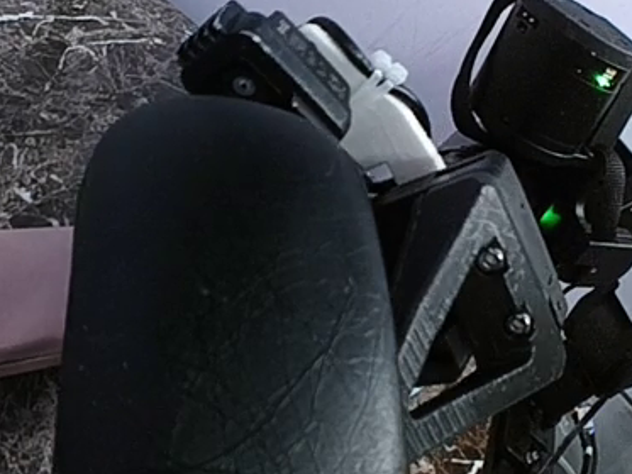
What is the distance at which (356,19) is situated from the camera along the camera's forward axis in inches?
27.37

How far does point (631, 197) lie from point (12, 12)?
19.32 inches

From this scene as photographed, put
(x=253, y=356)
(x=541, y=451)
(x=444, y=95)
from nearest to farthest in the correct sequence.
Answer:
(x=253, y=356)
(x=541, y=451)
(x=444, y=95)

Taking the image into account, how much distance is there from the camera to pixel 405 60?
69.0 centimetres

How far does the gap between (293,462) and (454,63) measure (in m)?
0.655

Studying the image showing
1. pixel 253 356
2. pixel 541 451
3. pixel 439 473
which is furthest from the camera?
pixel 541 451

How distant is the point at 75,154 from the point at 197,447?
0.343m

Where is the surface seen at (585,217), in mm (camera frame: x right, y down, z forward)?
(118, -7, 236)

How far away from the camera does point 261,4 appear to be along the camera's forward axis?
734 mm

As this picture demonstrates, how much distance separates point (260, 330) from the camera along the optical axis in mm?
93

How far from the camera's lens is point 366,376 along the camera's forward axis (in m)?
0.096

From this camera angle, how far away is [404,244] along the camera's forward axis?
136mm

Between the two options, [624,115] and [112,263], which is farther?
[624,115]

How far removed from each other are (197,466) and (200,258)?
0.034 metres

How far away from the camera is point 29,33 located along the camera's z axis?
0.433 metres

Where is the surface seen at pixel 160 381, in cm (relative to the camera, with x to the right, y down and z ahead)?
(-2.4, 2.3, 8.6)

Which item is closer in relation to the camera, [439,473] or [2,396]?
[2,396]

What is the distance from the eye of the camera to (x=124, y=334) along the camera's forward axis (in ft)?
0.294

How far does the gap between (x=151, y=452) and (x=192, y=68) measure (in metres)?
0.126

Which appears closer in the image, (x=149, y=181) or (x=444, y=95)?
(x=149, y=181)

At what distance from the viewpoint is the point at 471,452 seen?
44.0 centimetres

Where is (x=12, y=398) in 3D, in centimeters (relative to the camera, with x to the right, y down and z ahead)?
(-14.1, 7.9, 24.2)
